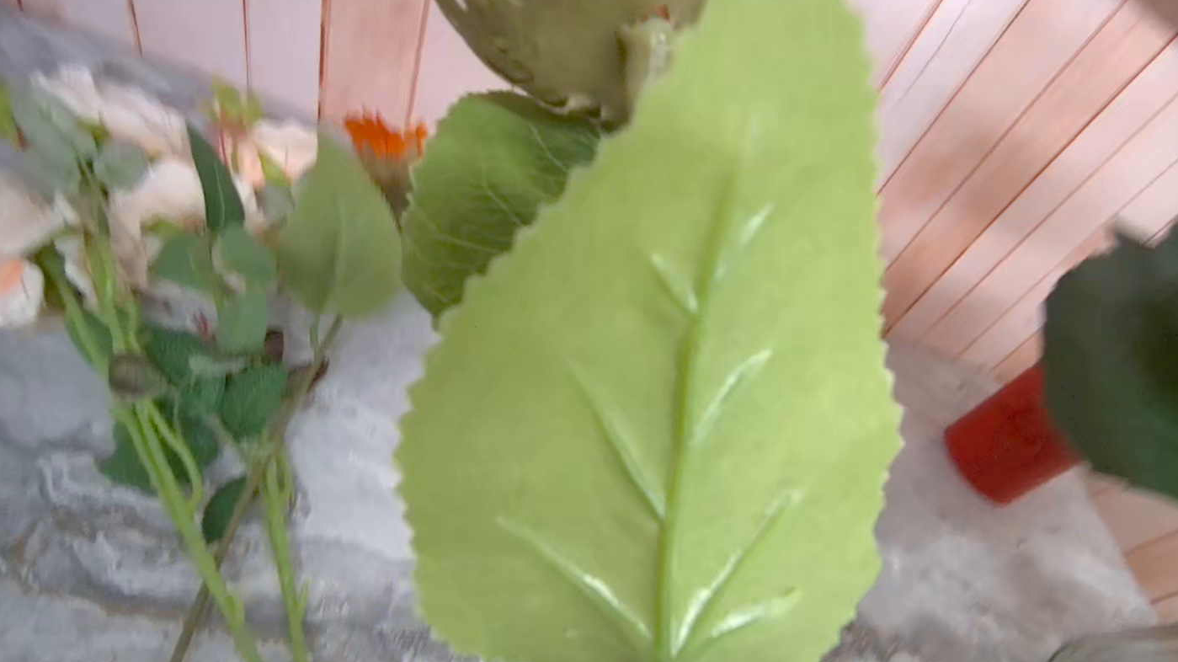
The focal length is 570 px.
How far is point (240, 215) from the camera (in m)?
0.299
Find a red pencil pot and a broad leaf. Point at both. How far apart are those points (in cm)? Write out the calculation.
Red pencil pot: pixel (1010, 450), depth: about 52.8 cm
Broad leaf: pixel (336, 239), depth: about 32.2 cm
Difference across the image: about 53.0 cm
Depth difference = 52.8 - 32.2 = 20.6 cm
Total distance = sqrt(difference across the image^2 + depth difference^2) = sqrt(53.0^2 + 20.6^2) = 56.9 cm
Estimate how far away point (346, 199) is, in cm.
31.9
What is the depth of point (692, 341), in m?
0.064
